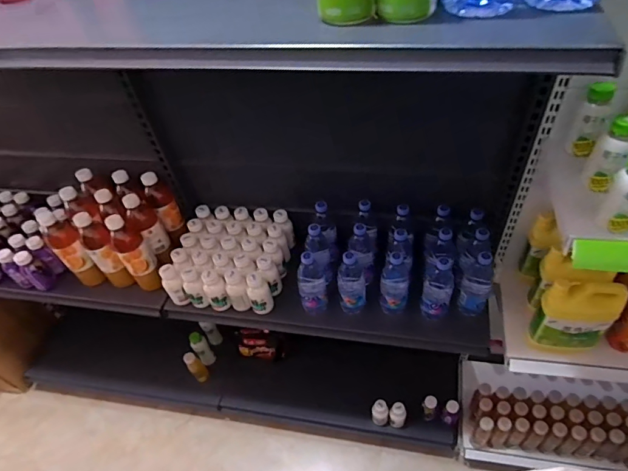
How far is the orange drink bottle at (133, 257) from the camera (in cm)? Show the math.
Edges: (109, 215), (159, 289)
True span ≈ 24.5 cm
Apparent span = √((159 - 109)² + (289 - 215)²) = 89 px
Focal length ≈ 400 px
Distance from the camera = focal length · true span / apparent span = 400 · 24.5 / 89 = 110.1 cm
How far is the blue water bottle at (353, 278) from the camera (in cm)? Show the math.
Edges: (351, 251), (351, 313)
True span ≈ 15.8 cm
Apparent span = 313 - 251 = 62 px
Distance from the camera = focal length · true span / apparent span = 400 · 15.8 / 62 = 101.9 cm
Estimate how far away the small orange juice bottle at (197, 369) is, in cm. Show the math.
Edges: (184, 353), (207, 380)
True span ≈ 13.7 cm
Apparent span = √((207 - 184)² + (380 - 353)²) = 35 px
Distance from the camera = focal length · true span / apparent span = 400 · 13.7 / 35 = 156.6 cm
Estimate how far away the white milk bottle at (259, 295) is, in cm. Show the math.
Edges: (252, 272), (266, 314)
True span ≈ 11.7 cm
Apparent span = √((266 - 252)² + (314 - 272)²) = 44 px
Distance from the camera = focal length · true span / apparent span = 400 · 11.7 / 44 = 106.4 cm
